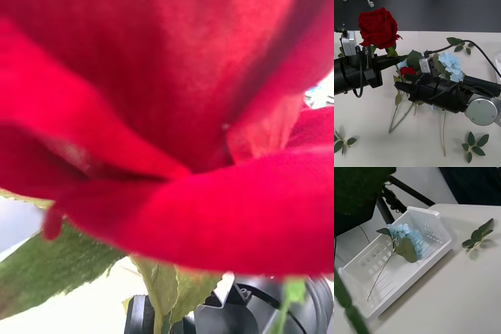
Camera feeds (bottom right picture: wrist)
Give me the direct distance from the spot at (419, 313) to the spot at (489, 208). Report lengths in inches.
It's about 16.2 in.
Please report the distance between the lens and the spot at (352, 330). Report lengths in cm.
About 58.5 cm.
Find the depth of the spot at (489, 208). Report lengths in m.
The spot at (489, 208) sits about 0.635 m away.
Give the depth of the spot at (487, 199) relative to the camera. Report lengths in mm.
That's 1148 mm.
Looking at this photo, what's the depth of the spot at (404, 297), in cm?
The spot at (404, 297) sits about 55.0 cm away.
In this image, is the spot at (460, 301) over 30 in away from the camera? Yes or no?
No
